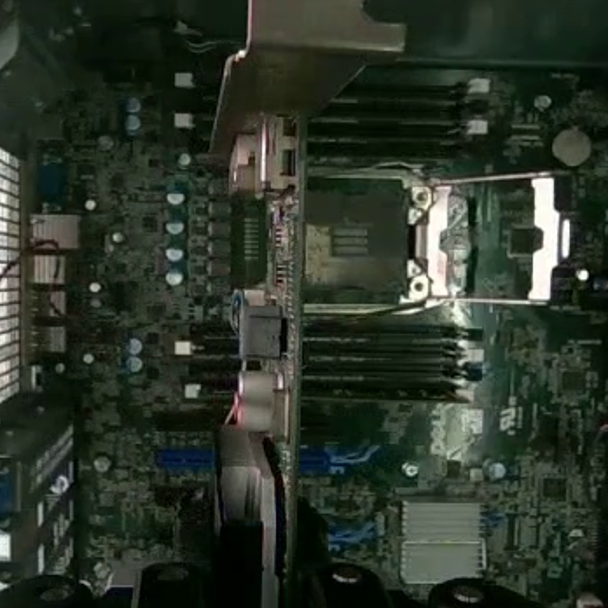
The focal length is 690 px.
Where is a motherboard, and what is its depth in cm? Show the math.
Pixel: (439, 248)
Opposite edges: (35, 322), (604, 343)
Size in the image = √((604 - 35)² + (343 - 322)²) = 569 px
Real size ≈ 30.0 cm
Depth = focal length × real size / size in the image = 690 × 30.0 / 569 = 36.4 cm
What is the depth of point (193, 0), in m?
0.274
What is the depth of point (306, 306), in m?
0.362
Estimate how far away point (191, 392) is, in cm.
34.7
